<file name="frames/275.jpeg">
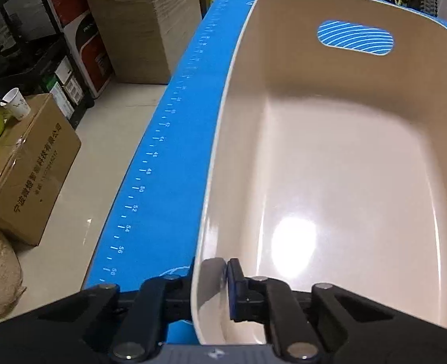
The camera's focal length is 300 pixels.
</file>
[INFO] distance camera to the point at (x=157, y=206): 25.8cm
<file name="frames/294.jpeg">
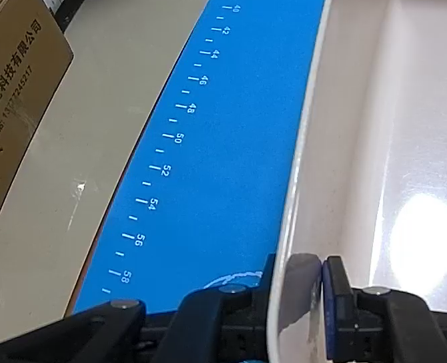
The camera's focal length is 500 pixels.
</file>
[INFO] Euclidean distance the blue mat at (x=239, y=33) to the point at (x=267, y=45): 2.1cm
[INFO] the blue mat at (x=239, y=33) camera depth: 30.3cm
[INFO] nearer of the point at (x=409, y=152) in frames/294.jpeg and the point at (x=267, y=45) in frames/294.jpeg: the point at (x=409, y=152) in frames/294.jpeg
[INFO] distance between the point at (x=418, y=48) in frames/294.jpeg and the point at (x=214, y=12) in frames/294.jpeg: 13.4cm
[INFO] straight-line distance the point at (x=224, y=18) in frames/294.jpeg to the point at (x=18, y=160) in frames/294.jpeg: 69.0cm
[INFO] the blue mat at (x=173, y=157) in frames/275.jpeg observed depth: 28.7cm
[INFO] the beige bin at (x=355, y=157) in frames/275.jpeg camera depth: 27.2cm
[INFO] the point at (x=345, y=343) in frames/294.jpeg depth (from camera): 9.1cm
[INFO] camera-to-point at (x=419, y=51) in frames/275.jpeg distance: 23.8cm
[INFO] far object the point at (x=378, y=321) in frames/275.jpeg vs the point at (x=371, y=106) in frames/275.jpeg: the point at (x=371, y=106) in frames/275.jpeg
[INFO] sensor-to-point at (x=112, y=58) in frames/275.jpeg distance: 101.1cm
